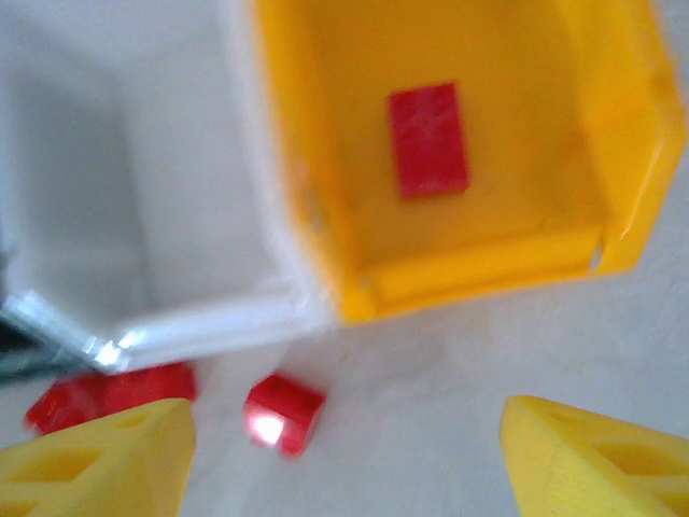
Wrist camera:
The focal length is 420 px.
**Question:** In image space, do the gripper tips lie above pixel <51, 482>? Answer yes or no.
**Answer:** yes

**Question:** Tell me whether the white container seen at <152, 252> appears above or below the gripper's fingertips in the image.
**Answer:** above

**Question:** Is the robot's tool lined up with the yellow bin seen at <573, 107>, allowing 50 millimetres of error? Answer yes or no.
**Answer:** no

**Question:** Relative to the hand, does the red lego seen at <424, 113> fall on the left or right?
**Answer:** right

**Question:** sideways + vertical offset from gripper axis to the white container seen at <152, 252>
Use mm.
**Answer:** 108 millimetres left and 29 millimetres down

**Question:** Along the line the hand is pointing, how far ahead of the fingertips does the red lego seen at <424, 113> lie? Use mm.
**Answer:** 123 millimetres

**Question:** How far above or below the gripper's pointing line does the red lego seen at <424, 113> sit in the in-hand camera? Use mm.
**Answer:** 49 millimetres up

